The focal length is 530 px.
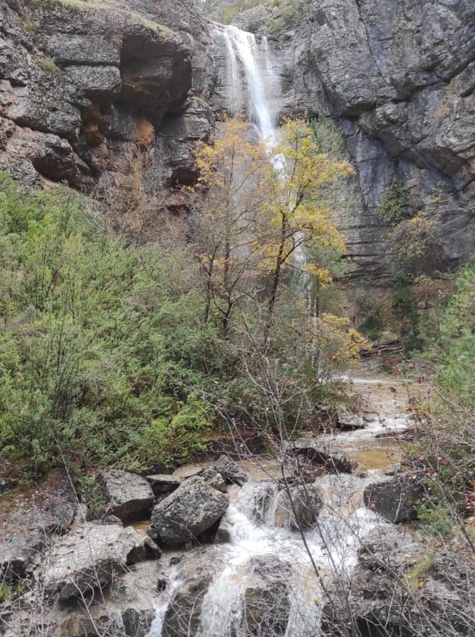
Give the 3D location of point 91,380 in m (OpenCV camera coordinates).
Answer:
(-2.17, 0.91, 7.70)

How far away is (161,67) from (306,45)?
24.7ft

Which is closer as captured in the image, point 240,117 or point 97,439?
point 97,439

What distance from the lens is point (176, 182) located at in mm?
18560

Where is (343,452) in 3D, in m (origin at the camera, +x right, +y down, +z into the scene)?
(1.83, 2.33, 9.25)

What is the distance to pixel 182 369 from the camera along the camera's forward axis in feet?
31.5

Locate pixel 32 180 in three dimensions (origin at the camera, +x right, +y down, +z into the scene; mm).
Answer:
(-5450, -3649, 13783)

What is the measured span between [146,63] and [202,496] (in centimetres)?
1507

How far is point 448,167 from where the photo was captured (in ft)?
57.2

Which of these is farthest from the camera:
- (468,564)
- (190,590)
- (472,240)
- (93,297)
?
(472,240)

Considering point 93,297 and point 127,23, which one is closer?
point 93,297

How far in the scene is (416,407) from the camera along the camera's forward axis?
5616mm

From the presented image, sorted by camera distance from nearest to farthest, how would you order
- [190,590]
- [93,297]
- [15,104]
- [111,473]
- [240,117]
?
1. [190,590]
2. [111,473]
3. [93,297]
4. [15,104]
5. [240,117]

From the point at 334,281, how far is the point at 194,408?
1049cm

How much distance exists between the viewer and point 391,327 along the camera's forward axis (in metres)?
18.9

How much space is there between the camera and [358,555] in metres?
5.19

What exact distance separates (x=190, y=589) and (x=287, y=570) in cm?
112

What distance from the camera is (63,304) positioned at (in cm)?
889

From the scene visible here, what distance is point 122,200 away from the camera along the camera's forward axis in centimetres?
1508

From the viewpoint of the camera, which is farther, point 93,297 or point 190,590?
point 93,297

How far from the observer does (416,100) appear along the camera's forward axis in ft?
59.5

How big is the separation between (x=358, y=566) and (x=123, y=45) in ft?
53.9

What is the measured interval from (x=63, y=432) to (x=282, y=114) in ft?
58.5
